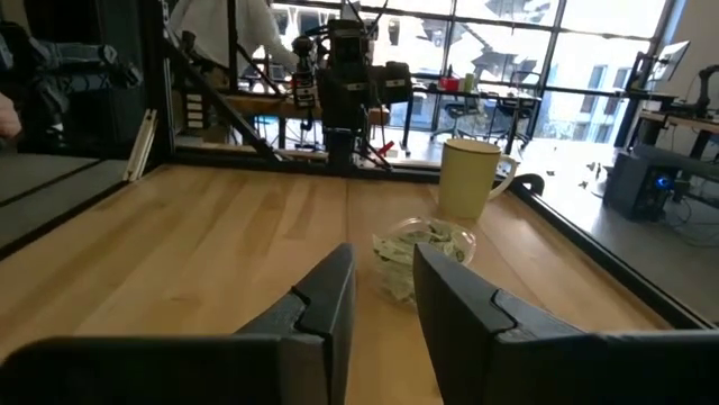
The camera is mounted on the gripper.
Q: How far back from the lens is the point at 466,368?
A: 7.1 centimeters.
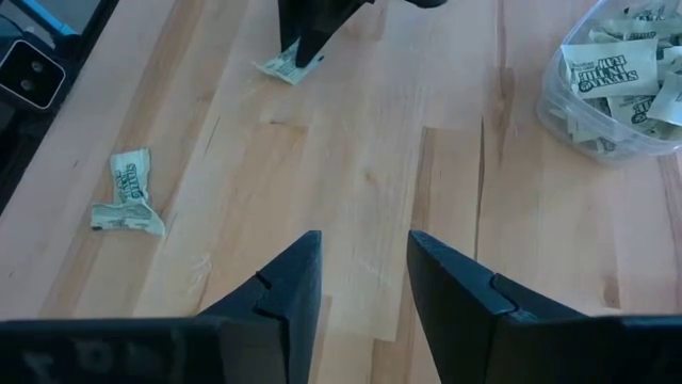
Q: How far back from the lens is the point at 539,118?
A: 25.7 centimeters.
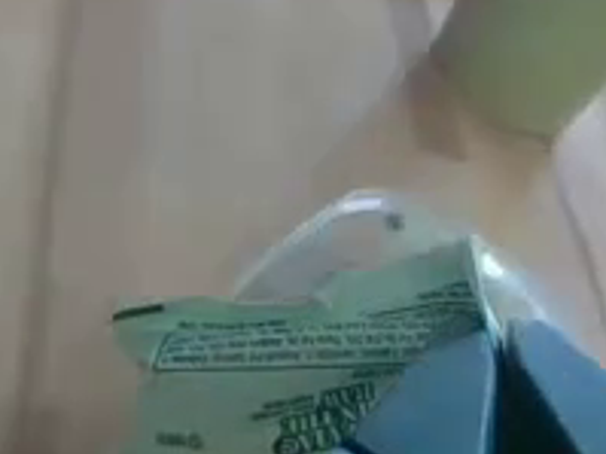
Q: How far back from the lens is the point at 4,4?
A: 36.8 centimeters.
